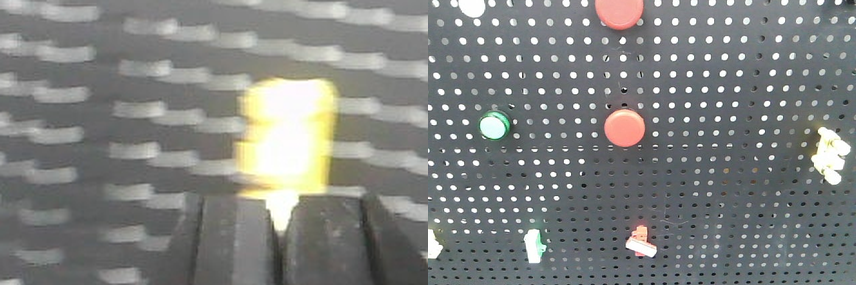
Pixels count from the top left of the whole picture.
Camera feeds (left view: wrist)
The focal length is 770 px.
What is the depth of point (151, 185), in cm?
30.1
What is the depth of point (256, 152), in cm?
28.8
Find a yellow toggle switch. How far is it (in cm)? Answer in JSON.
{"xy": [288, 132], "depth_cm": 26.5}
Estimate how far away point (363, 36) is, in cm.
28.2
